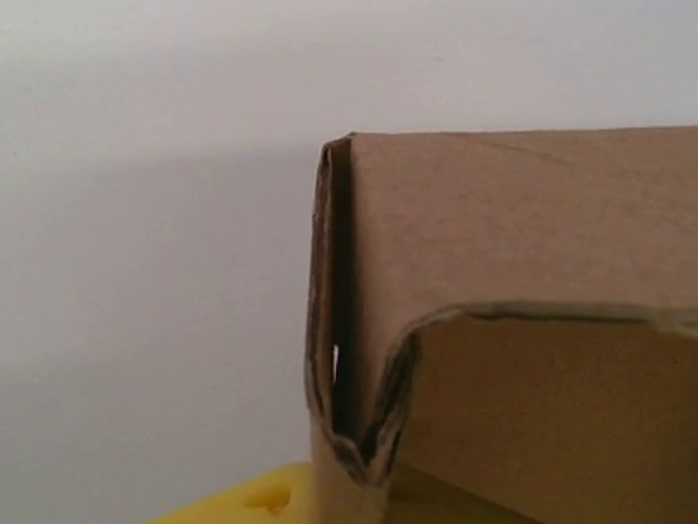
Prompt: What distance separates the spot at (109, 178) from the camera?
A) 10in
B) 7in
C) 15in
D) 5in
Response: B) 7in

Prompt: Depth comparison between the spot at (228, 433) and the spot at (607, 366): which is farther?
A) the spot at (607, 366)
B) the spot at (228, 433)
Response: B) the spot at (228, 433)

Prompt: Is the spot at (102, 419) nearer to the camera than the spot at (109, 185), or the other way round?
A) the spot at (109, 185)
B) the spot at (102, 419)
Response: B) the spot at (102, 419)

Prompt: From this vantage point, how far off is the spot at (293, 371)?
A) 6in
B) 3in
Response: A) 6in

